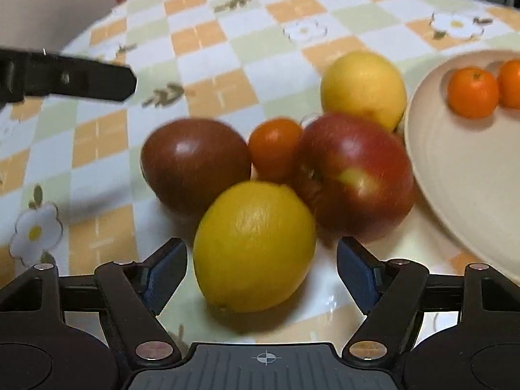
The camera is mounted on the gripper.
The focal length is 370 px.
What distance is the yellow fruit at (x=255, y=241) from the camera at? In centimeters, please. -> ~14.6 cm
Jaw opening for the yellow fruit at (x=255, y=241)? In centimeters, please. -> ~5.2 cm
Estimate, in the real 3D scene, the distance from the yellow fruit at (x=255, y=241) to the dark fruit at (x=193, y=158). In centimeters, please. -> ~5.9 cm
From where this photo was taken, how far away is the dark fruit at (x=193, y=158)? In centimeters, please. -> ~18.2 cm
